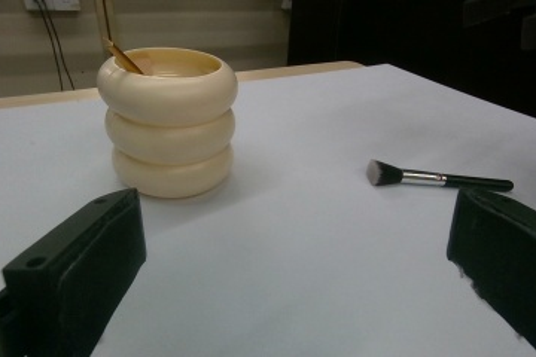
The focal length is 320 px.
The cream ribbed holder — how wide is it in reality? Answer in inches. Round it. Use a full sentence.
The cream ribbed holder measures 4 in across.
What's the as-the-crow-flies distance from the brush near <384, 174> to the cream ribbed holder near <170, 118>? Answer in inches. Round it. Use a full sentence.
The estimated distance from the cream ribbed holder near <170, 118> to the brush near <384, 174> is 8 in.
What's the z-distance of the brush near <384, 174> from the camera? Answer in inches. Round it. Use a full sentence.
From the lens, the brush near <384, 174> is about 12 in away.
